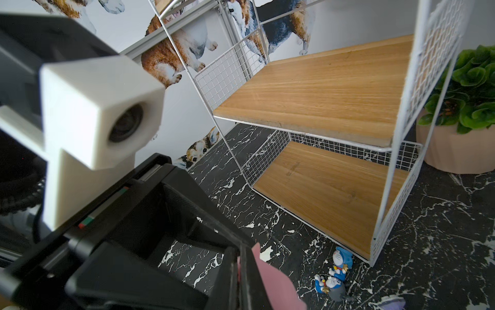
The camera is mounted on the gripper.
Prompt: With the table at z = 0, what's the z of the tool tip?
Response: ~28.5cm

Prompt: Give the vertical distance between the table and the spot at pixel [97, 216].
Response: ~33.6cm

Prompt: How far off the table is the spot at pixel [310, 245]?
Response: ~0.0cm

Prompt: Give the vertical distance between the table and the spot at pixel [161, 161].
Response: ~32.1cm

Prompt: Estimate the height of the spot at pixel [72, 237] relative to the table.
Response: ~33.8cm

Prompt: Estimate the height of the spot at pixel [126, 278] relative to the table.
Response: ~32.0cm

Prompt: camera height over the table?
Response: ~37.7cm

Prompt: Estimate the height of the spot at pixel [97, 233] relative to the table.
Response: ~33.4cm

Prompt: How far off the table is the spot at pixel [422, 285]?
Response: ~0.0cm

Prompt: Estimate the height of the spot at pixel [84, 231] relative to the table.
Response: ~33.7cm

